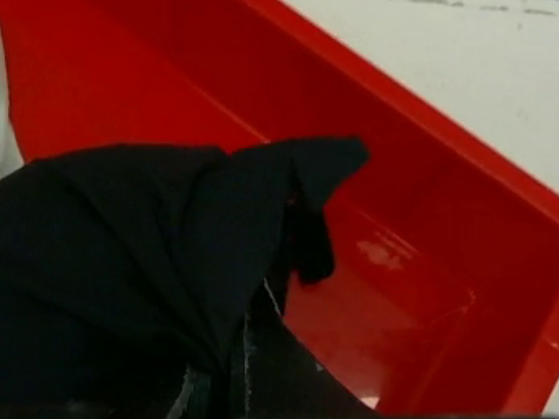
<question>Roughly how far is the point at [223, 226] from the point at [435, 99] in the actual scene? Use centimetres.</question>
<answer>Approximately 27 centimetres.</answer>
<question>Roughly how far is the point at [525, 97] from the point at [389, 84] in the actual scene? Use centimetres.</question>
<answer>Approximately 15 centimetres.</answer>
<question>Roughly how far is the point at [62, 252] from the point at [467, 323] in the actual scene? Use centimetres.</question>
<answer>Approximately 23 centimetres.</answer>
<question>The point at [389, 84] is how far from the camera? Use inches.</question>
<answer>That's 10 inches.</answer>
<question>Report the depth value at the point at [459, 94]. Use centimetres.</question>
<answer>36 centimetres.</answer>
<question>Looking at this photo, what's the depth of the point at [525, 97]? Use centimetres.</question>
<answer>Depth: 37 centimetres.</answer>
